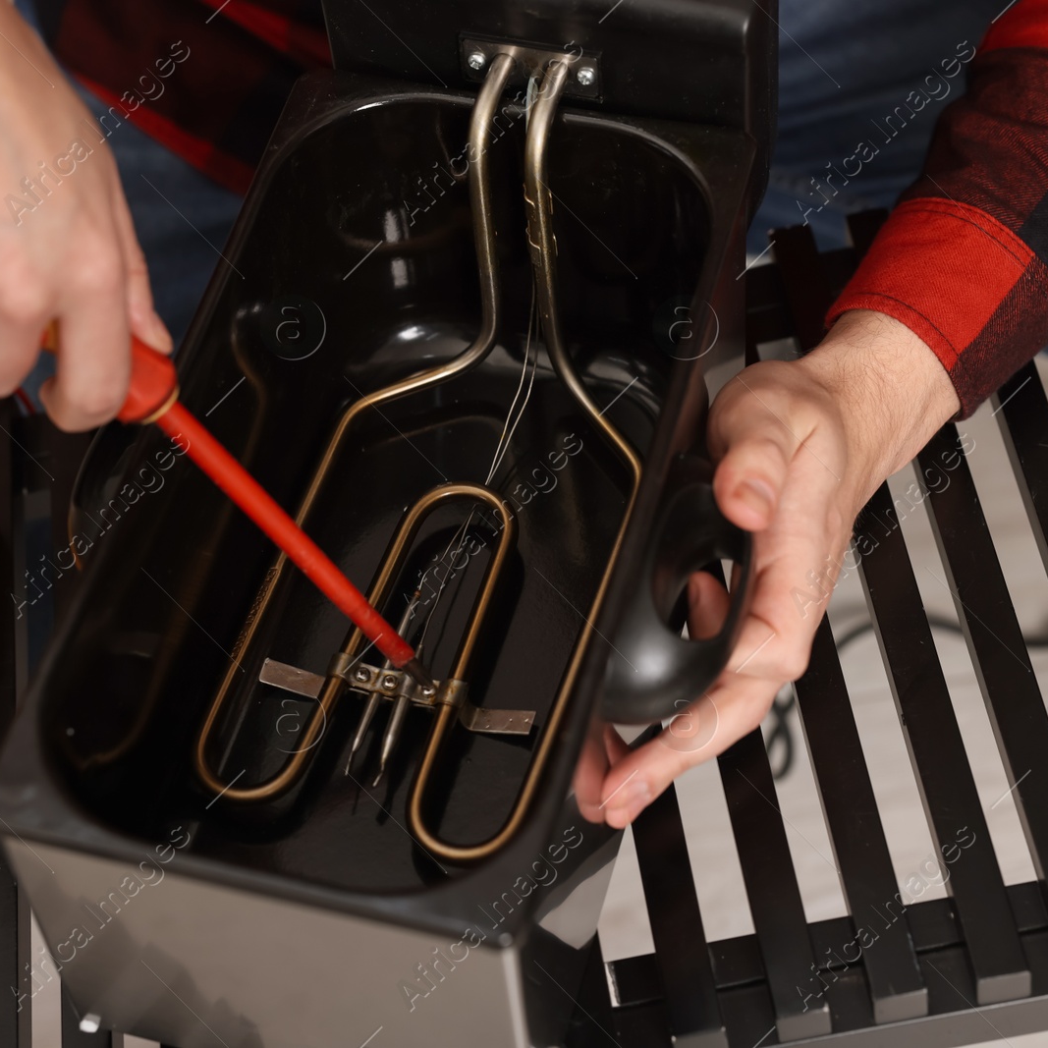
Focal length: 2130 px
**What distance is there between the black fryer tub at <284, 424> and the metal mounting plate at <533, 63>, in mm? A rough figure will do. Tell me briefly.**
163 mm

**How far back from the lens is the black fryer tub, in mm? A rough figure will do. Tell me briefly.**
Approximately 806 mm.

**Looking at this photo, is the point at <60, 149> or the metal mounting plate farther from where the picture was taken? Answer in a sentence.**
The more distant is the metal mounting plate.

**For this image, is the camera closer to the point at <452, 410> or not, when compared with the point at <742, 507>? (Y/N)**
N

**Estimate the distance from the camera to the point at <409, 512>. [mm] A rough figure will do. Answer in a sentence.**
It's roughly 810 mm from the lens.

